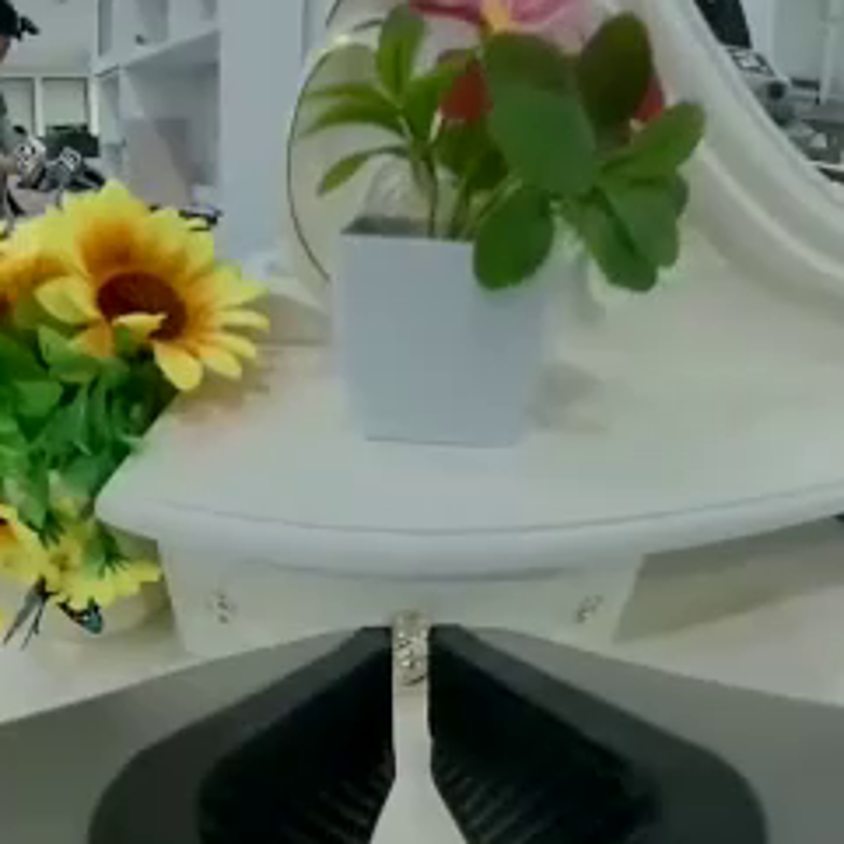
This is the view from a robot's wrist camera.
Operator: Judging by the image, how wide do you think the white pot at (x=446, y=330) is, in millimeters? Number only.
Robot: 63
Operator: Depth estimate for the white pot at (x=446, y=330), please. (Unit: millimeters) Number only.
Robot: 152
